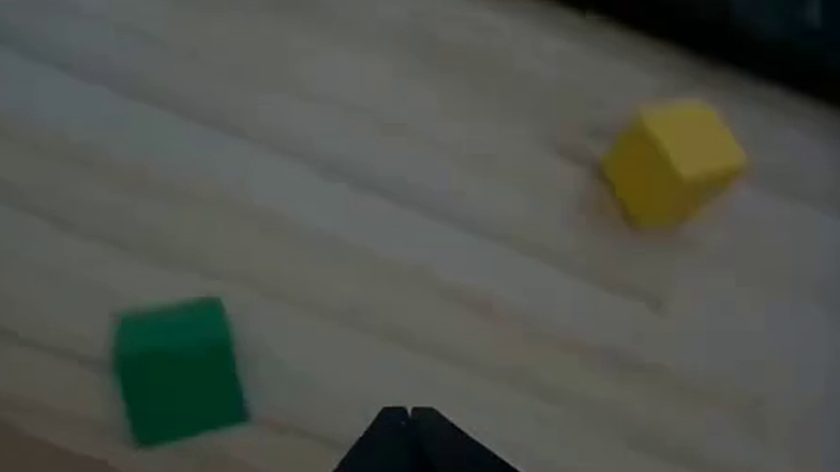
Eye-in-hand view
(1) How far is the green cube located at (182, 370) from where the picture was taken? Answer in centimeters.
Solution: 16.3cm
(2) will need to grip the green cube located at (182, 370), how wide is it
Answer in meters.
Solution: 0.032m
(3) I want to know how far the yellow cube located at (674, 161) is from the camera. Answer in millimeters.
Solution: 195mm
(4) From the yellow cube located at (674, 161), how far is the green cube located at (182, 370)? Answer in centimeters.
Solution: 16.7cm
